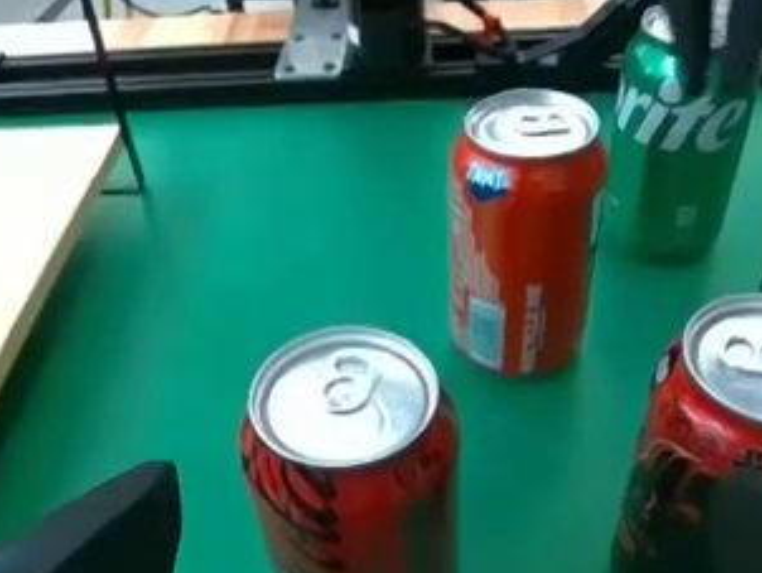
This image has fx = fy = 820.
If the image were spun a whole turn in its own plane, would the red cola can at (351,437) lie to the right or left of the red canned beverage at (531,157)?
left
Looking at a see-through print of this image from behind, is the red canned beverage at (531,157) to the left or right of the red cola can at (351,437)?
left
